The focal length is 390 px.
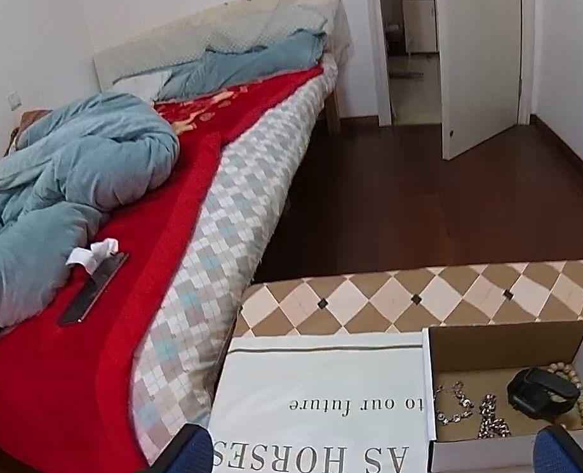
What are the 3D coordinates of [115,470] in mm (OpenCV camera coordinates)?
(-267, 304, 438)

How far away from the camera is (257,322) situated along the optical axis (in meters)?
0.506

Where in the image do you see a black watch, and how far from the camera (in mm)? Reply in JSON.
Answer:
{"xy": [540, 390], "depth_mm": 281}

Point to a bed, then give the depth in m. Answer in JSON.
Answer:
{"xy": [127, 238], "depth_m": 0.695}

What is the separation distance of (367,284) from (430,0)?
4770mm

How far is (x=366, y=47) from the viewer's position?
2051 mm

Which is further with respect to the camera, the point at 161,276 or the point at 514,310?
the point at 161,276

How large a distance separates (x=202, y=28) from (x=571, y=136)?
2.077m

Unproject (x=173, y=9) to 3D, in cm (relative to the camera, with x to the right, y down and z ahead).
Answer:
(-79.0, -142.0, 205.0)

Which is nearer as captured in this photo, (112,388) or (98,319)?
(112,388)

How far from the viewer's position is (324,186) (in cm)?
176.1

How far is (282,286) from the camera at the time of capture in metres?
0.552

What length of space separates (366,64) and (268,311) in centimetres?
199.8

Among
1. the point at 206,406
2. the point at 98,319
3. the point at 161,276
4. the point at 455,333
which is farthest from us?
the point at 161,276

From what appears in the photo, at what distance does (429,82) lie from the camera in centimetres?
312.4

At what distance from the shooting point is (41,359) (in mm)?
482

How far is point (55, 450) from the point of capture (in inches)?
19.49

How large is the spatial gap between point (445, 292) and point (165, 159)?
617 mm

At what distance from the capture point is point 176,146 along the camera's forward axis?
0.828m
